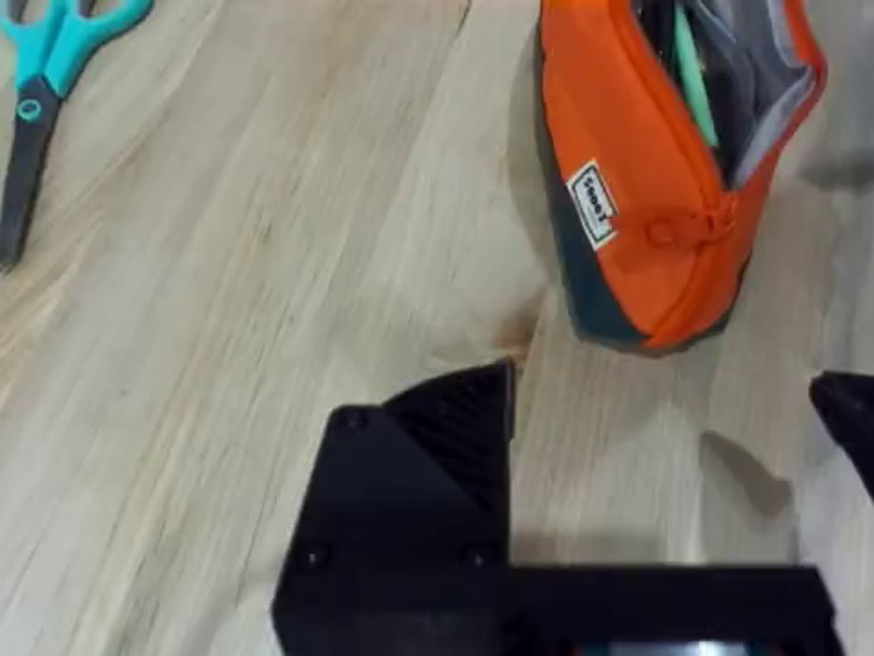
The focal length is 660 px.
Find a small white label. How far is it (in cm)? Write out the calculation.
Pixel: (587, 183)
Endpoints: (581, 168), (607, 240)
Size in the image = √((607 − 581)² + (240 − 168)²) = 77 px
Physical size ≈ 3.6 cm
Distance from the camera = focal length × physical size ÷ size in the image = 660 × 3.6 ÷ 77 = 30.9 cm
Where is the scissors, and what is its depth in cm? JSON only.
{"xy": [57, 42], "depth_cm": 36.6}
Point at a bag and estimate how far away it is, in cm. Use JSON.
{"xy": [672, 119], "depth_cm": 26.0}
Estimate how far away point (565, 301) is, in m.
0.34
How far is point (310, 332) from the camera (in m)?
0.33
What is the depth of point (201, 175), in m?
0.35
